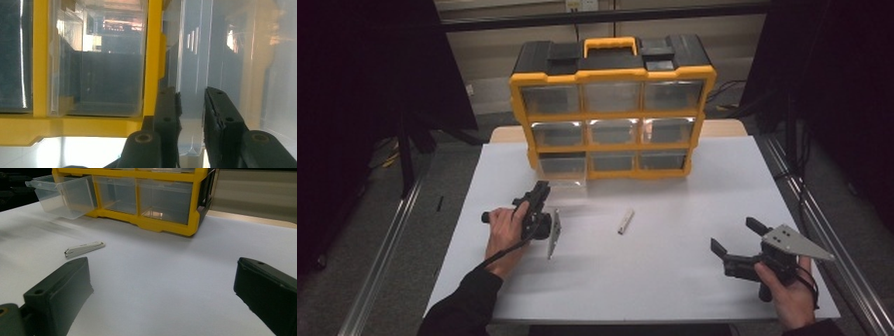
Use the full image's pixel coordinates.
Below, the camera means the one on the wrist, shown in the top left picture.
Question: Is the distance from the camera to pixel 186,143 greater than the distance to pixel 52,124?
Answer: no

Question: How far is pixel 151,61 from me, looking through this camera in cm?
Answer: It's roughly 19.0 centimeters from the lens.

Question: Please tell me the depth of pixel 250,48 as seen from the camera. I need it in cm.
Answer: 18.3 centimeters from the camera.

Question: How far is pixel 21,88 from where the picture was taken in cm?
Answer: Its depth is about 19.1 centimeters.

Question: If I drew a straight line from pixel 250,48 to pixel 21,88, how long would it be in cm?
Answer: It comes to 20.4 centimeters.

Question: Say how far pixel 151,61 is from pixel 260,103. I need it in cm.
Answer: Approximately 11.0 centimeters.

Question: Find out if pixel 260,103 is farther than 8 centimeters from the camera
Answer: yes

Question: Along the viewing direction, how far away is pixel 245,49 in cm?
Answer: That's 18.3 centimeters.

